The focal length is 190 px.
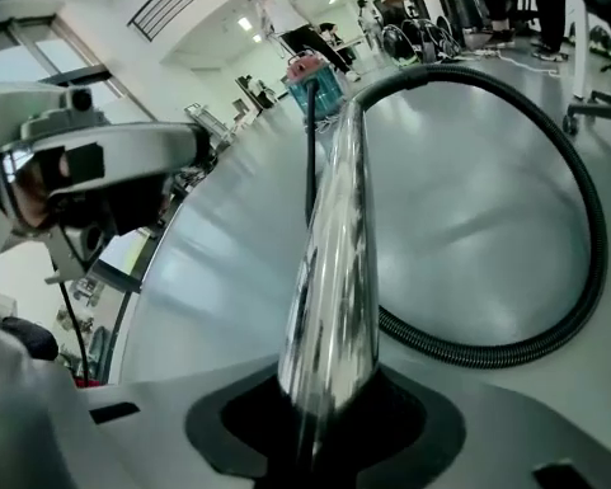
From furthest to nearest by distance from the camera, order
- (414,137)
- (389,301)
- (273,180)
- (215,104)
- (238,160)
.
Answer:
(215,104)
(238,160)
(273,180)
(414,137)
(389,301)

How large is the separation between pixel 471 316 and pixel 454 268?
10.4 centimetres

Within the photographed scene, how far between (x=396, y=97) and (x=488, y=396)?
1411 millimetres

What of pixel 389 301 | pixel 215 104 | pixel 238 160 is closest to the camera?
pixel 389 301

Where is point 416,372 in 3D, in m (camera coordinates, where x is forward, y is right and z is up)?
(0.255, 0.188, -0.221)

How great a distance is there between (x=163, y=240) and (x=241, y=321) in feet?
7.073

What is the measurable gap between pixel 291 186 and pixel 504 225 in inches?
32.33

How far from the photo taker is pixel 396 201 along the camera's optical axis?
0.497 meters

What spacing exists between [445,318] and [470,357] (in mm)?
85

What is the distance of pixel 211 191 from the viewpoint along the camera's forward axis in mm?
1880

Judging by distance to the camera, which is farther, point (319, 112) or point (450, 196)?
point (319, 112)

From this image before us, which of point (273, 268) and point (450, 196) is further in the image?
point (273, 268)

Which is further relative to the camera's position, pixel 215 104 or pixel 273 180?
pixel 215 104

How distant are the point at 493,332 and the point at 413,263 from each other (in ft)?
0.684

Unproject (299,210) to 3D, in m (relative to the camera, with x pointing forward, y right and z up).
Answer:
(0.747, -0.026, 0.133)

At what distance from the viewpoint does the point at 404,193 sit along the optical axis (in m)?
0.496

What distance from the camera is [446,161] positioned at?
1.557ft

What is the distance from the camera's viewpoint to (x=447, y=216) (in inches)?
15.17

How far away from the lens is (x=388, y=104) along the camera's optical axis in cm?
93.1

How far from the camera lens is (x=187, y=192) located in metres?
2.744

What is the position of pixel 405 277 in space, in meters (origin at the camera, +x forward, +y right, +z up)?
(0.369, 0.212, -0.068)

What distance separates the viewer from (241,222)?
980 millimetres

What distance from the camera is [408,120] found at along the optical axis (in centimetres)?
72.1
